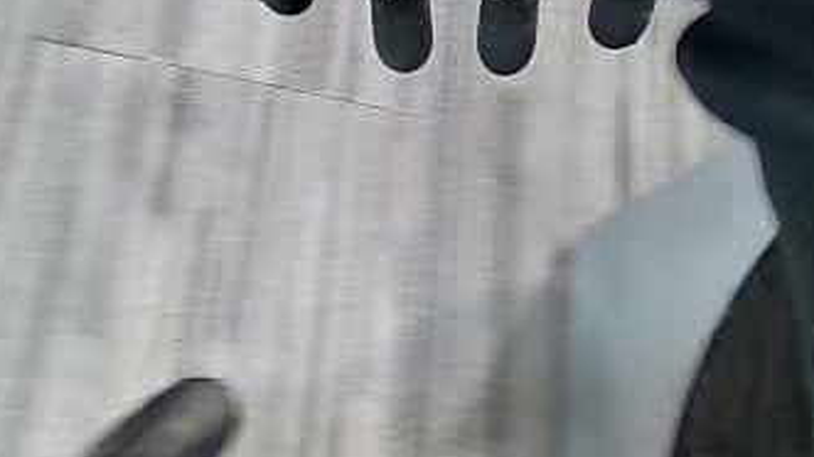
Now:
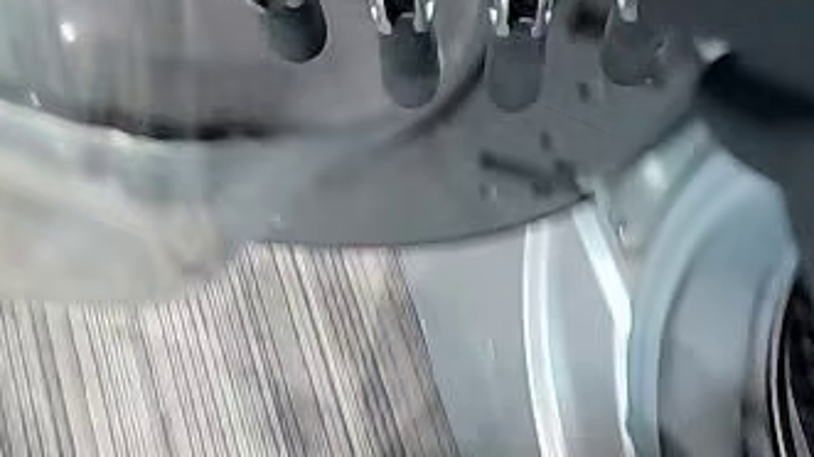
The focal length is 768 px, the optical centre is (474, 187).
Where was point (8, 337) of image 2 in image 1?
[215, 200]
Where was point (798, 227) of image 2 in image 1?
on the gripper
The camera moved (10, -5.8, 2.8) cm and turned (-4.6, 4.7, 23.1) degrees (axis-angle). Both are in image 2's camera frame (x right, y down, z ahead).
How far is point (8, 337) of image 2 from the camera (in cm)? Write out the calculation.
Same point in image 1: (215, 200)
Lens distortion: small
Without the rotation = (215, 200) rotated by (4.6, -4.7, -23.1) degrees = (160, 256)
Shift in x = 160 - 8 = 152 px
Pixels from centre = 160 - 474 = -314 px
Depth = (focal length * move right - pixels from centre * move ahead) / shift = (768 * 10 - (-314) * 2.8) / 152 = (7680 - (-879.2)) / 152 = 8559.2 / 152 = 56.3 cm
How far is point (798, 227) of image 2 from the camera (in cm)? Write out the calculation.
Same point in image 1: it moves with the camera, so can't triangulate
Depth: about 6.7 cm
